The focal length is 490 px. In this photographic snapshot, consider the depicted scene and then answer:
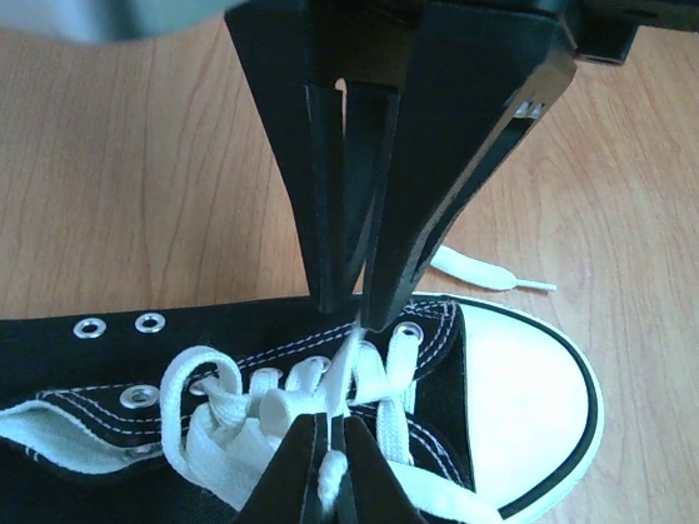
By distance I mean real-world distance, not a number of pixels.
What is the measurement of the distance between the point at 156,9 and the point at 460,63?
0.054 meters

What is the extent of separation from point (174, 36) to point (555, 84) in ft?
0.684

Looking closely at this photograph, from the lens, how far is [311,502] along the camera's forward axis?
70 millimetres

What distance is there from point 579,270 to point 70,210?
0.227 meters

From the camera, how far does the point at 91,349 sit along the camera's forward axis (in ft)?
0.455

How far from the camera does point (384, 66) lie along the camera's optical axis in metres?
0.110

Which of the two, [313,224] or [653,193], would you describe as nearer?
[313,224]

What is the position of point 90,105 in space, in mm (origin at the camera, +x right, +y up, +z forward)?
(-119, 72, 218)

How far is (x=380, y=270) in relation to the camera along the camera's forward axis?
11.2cm

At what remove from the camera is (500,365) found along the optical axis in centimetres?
16.1

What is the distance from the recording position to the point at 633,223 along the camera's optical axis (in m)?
0.250

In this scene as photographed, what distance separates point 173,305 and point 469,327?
0.366 ft

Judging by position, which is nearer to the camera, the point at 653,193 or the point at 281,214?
the point at 281,214

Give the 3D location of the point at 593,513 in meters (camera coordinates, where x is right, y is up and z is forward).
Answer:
(0.093, -0.095, 0.187)

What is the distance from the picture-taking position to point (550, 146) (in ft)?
0.857

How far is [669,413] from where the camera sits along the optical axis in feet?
0.691

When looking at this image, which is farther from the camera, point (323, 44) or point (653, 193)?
point (653, 193)
